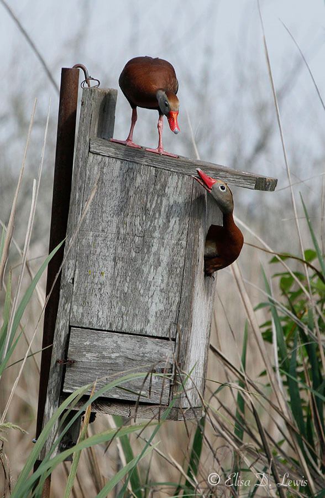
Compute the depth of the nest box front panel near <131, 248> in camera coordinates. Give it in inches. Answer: Around 67.9 in.
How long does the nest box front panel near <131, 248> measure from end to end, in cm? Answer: Around 35.8 cm long.
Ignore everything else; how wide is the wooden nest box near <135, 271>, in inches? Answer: Best guess: 12.9 in.
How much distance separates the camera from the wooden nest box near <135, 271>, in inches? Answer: Roughly 67.9 in.
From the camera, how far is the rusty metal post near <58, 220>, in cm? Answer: The depth is 179.5 cm.
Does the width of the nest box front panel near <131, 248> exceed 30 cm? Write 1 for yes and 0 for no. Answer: 0
